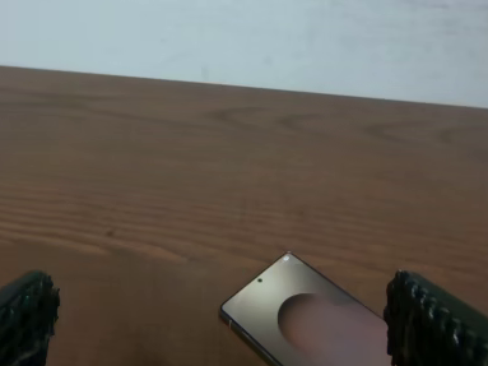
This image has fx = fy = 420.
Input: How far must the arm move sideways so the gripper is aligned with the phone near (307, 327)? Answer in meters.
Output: 0.054 m right
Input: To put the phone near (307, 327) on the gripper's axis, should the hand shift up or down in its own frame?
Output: down
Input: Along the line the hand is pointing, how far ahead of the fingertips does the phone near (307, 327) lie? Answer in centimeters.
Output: 11.9 cm
